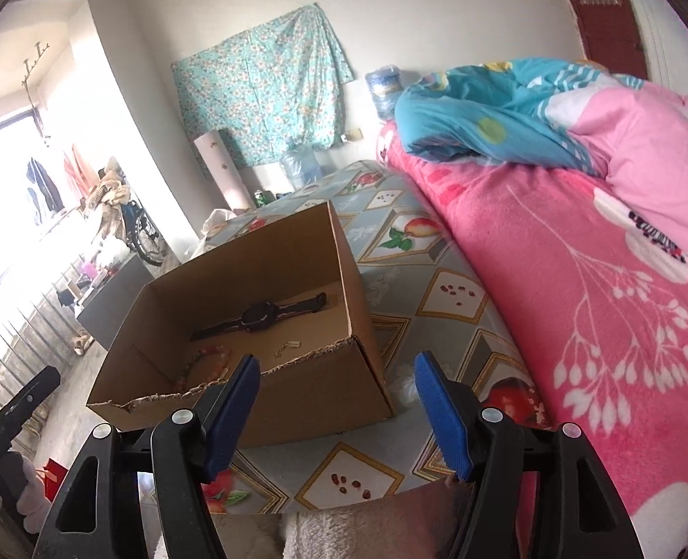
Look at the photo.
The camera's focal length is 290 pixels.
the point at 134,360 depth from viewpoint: 0.245 m.
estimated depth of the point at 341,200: 0.529 m.
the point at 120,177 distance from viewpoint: 1.668 m.
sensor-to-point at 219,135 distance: 1.916 m.
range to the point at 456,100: 0.364 m.
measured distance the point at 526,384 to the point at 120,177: 2.551 m.
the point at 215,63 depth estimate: 1.542 m.
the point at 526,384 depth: 0.157 m.
